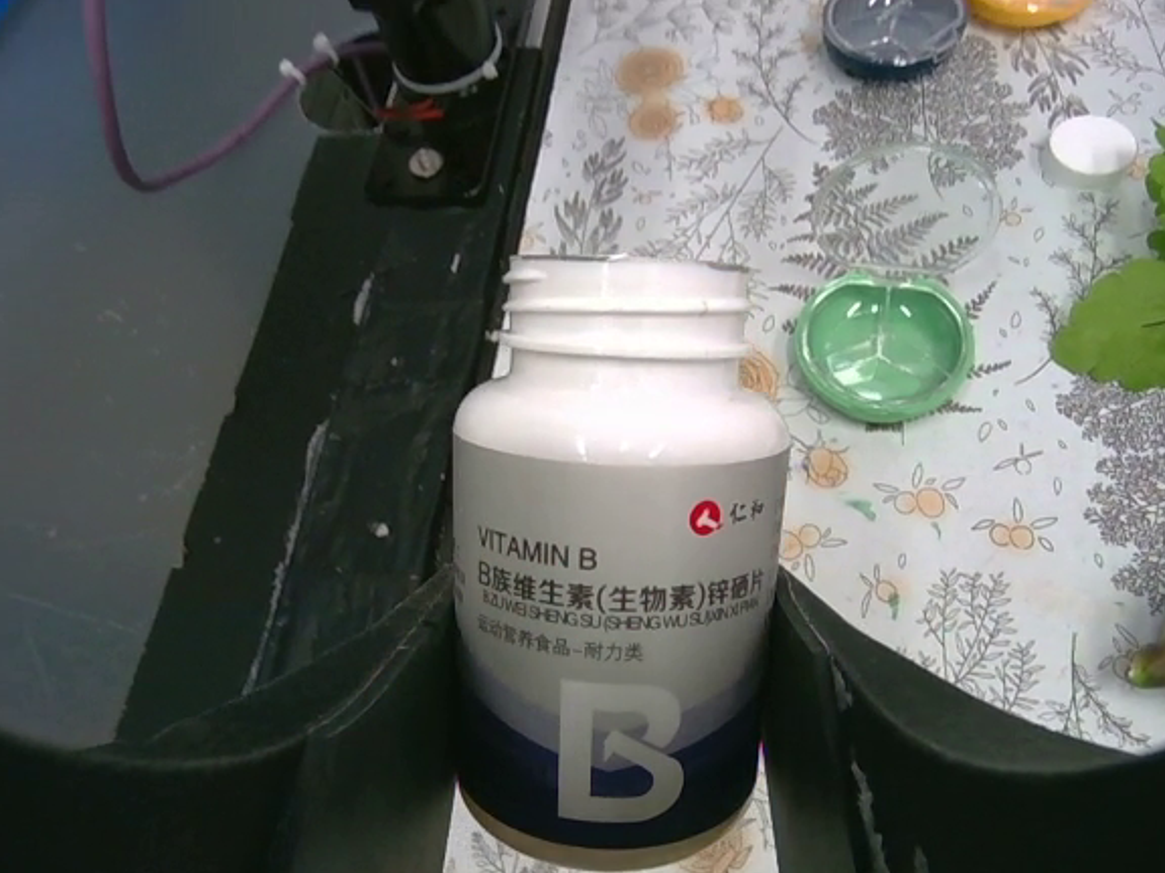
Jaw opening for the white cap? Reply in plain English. It measures about 0.044 metres.
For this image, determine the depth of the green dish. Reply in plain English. The green dish sits about 0.349 metres away.
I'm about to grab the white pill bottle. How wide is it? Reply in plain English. 0.045 metres
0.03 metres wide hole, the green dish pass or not nope
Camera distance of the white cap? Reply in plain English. About 0.375 metres from the camera.
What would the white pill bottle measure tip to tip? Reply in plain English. Roughly 0.086 metres.
